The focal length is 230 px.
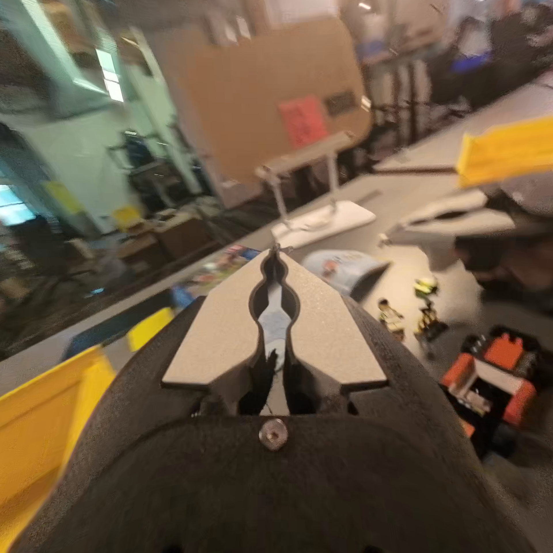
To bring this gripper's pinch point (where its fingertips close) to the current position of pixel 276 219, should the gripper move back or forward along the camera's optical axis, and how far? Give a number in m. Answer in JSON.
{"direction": "forward", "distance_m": 2.665}

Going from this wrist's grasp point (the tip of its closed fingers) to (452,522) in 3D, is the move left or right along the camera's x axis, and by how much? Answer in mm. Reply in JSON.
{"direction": "right", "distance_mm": 30}

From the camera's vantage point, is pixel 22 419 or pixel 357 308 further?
pixel 22 419

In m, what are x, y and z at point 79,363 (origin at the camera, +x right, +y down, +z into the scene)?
(-0.203, 0.090, 0.239)

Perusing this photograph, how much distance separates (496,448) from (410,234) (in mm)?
173

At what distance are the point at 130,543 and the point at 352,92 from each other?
0.645m

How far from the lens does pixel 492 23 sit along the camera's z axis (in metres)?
1.461

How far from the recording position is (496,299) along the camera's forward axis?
10.19 inches

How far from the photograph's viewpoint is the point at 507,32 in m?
1.490

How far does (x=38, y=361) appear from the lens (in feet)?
1.511

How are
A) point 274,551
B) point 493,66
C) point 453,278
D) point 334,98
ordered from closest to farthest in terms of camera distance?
point 274,551 → point 453,278 → point 334,98 → point 493,66

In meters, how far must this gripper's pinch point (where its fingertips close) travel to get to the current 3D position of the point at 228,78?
0.461

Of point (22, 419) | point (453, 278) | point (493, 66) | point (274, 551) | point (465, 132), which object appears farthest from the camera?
point (493, 66)

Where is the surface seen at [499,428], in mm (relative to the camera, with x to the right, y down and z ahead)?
(152, 104, 158)

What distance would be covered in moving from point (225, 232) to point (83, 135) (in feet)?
13.277

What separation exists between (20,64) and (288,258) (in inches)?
237.68

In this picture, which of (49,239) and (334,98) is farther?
(49,239)

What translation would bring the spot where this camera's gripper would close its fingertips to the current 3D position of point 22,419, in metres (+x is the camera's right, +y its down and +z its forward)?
(-0.253, 0.157, 0.078)

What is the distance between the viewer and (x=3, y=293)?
2939 mm

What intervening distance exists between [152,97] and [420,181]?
5211 mm

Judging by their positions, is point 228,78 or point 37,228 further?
point 37,228

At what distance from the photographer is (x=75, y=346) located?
1.519ft

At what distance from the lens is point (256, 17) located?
2272 mm

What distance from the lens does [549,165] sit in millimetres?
280

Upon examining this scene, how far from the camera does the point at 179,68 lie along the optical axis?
10.214 feet

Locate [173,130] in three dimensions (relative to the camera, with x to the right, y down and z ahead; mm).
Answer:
(-1956, -2779, 4420)

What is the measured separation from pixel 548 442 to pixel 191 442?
0.245m
